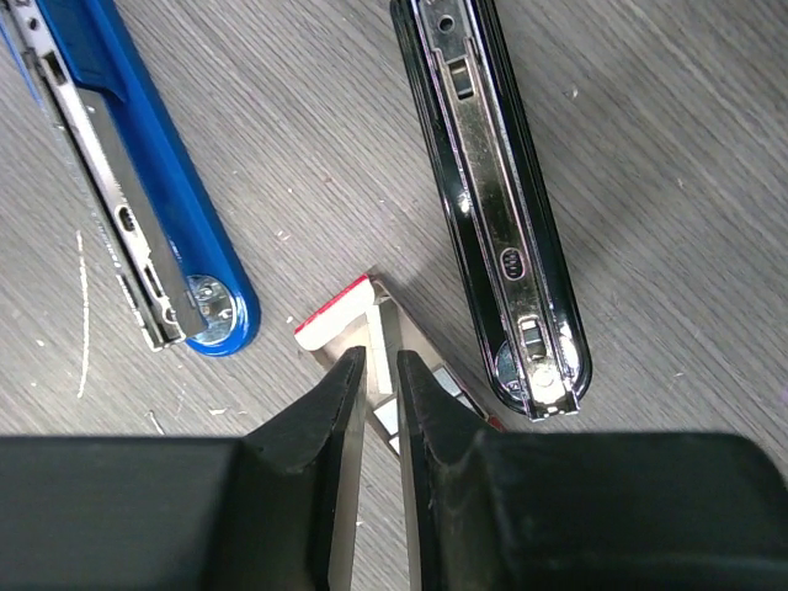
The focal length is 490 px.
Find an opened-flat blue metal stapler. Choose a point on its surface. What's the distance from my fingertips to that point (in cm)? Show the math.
Where the fingertips would meet: pixel (380, 359), depth ≈ 14.9 cm
Opened-flat blue metal stapler: pixel (185, 282), depth ≈ 17.7 cm
Forward = object depth − fingertip depth = 17.7 − 14.9 = 2.8 cm
Right of the fingertips ≈ -7.2 cm
Down from the fingertips ≈ -2.5 cm
Total distance = √(forward² + right² + down²) = √(2.8² + (-7.2)² + (-2.5)²) = 8.1 cm
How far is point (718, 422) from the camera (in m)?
0.170
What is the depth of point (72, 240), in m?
0.208
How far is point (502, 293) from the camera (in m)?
0.148
